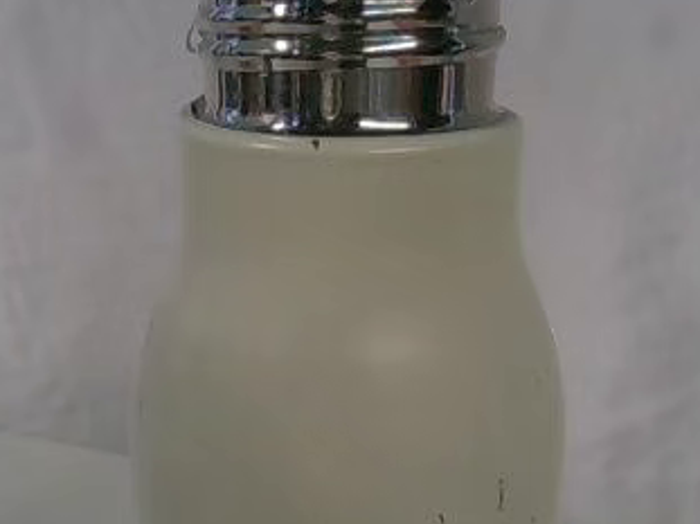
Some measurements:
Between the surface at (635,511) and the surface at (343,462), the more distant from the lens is the surface at (635,511).
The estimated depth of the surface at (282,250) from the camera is 11.6 cm.
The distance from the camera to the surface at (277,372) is 11.6 cm.
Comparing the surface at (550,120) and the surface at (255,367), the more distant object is the surface at (550,120).
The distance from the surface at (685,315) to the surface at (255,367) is 42.6 cm.
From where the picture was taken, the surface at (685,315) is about 49.4 cm away.
